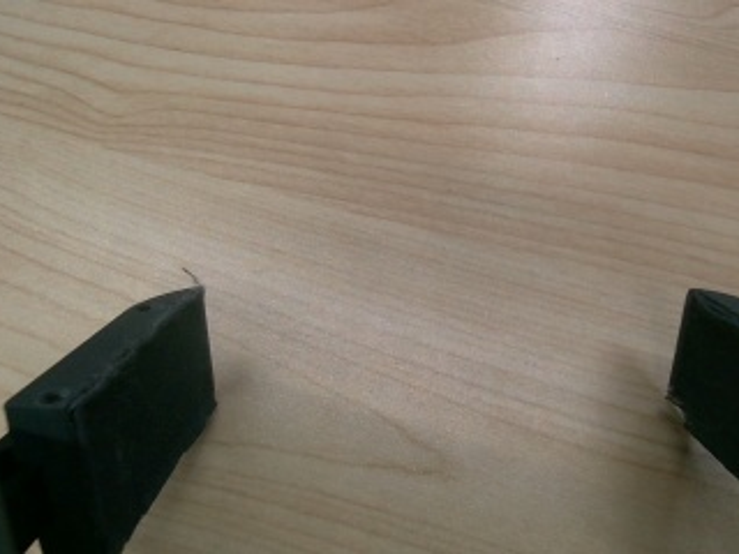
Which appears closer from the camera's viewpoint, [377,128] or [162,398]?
[162,398]

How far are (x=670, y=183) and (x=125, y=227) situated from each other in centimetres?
13.2

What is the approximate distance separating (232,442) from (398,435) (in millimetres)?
32

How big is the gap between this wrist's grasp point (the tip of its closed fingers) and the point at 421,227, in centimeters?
1.9

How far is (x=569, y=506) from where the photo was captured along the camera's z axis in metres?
0.09

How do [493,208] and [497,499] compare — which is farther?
[493,208]

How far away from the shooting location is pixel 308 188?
12.4cm

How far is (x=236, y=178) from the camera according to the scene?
12.6 centimetres

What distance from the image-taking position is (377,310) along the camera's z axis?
0.11 m

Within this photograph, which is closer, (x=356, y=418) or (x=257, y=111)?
(x=356, y=418)

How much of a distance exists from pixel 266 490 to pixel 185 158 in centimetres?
8.3

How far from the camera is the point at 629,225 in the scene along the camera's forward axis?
0.12 metres

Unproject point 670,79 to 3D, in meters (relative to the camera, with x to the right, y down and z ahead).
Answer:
(0.084, -0.055, 0.135)

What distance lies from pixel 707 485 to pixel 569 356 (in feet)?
0.11

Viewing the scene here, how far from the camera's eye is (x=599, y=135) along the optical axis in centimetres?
12.7

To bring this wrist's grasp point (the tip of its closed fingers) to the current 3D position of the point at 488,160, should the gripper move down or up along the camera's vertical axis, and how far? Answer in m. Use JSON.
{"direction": "up", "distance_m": 0.036}

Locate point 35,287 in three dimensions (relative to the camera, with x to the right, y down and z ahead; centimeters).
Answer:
(-7.4, 0.2, 11.5)

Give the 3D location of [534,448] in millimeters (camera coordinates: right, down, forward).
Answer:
(32, 33, 94)

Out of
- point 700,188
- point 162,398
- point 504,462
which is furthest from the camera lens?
point 700,188

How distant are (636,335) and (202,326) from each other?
86 millimetres

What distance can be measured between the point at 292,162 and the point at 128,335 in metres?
0.07

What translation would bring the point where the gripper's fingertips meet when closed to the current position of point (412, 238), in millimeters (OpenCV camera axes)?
(-5, -15, 4)

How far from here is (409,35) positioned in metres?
0.15

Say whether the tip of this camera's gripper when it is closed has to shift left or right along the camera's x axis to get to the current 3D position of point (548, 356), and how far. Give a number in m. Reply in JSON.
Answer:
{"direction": "right", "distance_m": 0.022}

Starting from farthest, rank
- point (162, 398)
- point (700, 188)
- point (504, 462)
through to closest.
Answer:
point (700, 188) > point (504, 462) > point (162, 398)

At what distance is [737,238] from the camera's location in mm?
112

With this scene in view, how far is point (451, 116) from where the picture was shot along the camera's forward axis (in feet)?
0.43
